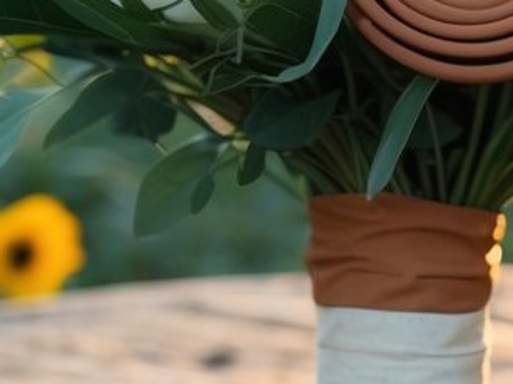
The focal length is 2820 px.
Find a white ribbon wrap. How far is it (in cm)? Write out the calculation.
Pixel: (401, 369)
Endpoints: (314, 364), (487, 378)
Span in the image = √((487 - 314)² + (378 - 364)²) = 174 px
Real span ≈ 5.3 cm
Depth = focal length × real span / span in the image = 2820 × 5.3 / 174 = 85.9 cm
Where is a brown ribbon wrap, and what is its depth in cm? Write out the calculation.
Pixel: (401, 254)
Endpoints: (308, 247), (498, 262)
Span in the image = √((498 - 308)² + (262 - 247)²) = 191 px
Real span ≈ 5.9 cm
Depth = focal length × real span / span in the image = 2820 × 5.9 / 191 = 87.1 cm
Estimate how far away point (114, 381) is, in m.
1.108
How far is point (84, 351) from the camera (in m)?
1.141
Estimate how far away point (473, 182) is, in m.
0.865
